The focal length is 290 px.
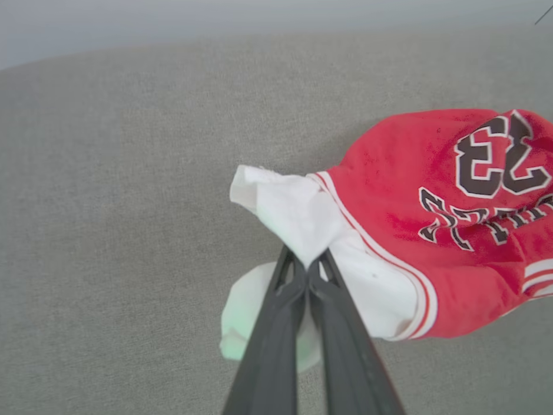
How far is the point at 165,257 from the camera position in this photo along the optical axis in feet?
0.904

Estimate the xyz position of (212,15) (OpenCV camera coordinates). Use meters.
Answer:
(-0.096, -0.287, 0.431)

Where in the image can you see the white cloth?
[309,219]

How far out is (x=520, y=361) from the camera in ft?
0.877

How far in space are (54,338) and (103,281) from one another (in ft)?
0.197

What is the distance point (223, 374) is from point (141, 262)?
0.123 m

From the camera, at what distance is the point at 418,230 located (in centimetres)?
22.4

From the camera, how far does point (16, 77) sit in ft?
1.105

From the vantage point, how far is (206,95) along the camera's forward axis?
0.323 meters

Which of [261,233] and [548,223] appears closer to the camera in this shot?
[548,223]

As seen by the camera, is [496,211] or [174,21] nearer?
[496,211]

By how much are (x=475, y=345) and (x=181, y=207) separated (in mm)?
318

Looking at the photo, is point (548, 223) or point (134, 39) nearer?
point (548, 223)

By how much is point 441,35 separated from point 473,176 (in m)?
0.254

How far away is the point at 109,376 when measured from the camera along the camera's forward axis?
0.256m

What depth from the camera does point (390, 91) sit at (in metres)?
0.329

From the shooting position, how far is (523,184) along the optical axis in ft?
0.742

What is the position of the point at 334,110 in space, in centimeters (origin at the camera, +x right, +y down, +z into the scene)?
(6.5, -10.9, 31.8)
